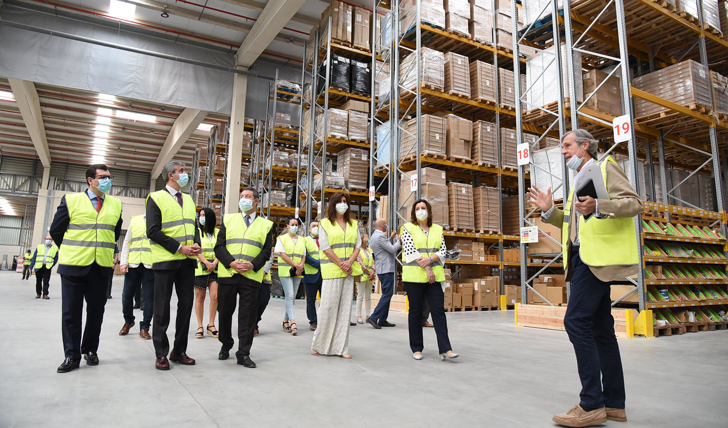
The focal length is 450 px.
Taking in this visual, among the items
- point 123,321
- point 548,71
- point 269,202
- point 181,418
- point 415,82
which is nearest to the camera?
point 181,418

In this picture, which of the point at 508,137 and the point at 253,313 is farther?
the point at 508,137

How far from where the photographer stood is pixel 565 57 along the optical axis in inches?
323

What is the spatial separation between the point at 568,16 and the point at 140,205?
1347 inches

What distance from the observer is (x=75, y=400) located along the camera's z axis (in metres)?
3.03

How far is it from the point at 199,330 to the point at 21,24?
49.7ft

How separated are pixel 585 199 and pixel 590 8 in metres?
7.06

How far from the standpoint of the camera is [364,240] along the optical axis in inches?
343

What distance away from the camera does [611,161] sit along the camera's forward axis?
2973mm

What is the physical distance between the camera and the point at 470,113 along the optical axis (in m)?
12.6

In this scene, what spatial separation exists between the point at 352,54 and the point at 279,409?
12.7 metres

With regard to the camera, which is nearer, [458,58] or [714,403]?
[714,403]

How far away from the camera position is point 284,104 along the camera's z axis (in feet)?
62.5

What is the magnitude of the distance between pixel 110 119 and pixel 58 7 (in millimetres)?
9461

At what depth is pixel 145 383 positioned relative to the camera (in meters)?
3.53

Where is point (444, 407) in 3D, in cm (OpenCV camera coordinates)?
(54, 130, 305)

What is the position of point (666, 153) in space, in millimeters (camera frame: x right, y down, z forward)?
(7372, -1477, 11062)

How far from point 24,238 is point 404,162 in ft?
145

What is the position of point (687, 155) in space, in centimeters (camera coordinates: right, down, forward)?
(816, -148, 1145)

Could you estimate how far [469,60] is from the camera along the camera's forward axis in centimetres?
1290

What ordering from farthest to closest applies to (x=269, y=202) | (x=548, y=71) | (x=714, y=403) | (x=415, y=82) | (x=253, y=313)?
(x=269, y=202)
(x=415, y=82)
(x=548, y=71)
(x=253, y=313)
(x=714, y=403)

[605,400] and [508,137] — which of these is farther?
[508,137]

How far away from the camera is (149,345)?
5316mm
